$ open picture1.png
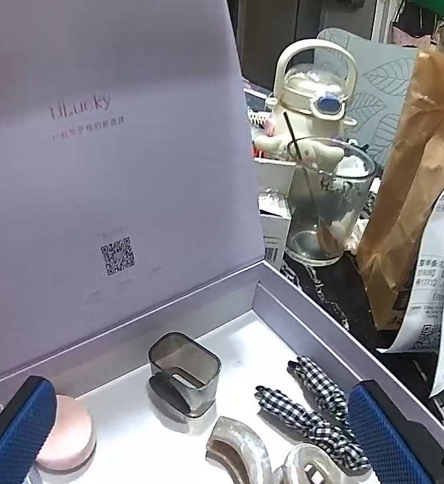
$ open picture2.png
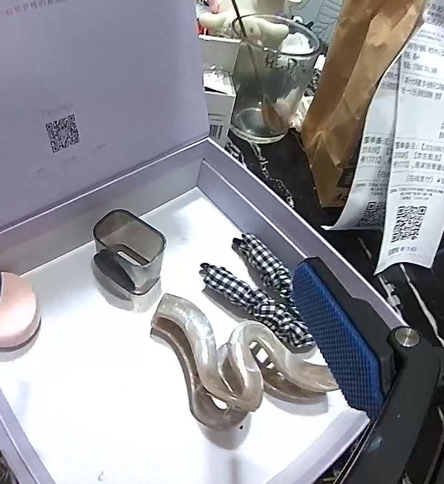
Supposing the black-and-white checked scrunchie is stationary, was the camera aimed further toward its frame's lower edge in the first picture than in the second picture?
no
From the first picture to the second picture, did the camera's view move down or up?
down
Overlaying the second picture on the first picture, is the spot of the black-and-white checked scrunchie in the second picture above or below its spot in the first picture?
above
